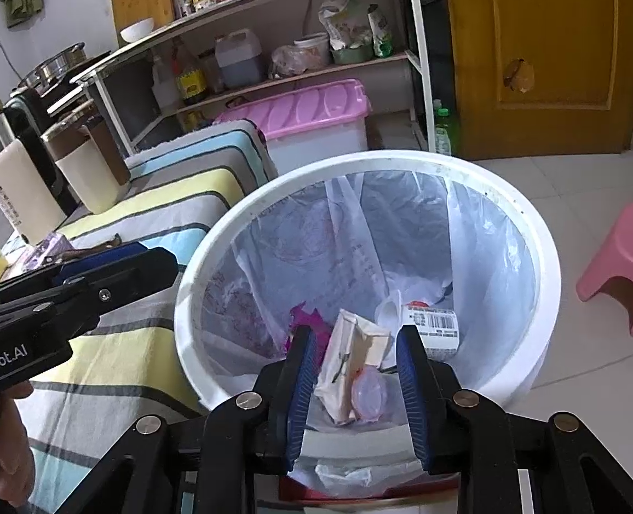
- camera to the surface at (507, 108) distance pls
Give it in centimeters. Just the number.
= 93.0
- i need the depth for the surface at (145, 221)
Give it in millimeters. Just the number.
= 320
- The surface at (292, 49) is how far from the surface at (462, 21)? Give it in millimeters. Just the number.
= 584
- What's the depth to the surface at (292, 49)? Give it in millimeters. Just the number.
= 1022
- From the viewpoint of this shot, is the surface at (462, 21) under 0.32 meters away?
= No.
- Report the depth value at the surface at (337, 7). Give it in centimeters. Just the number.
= 81.9
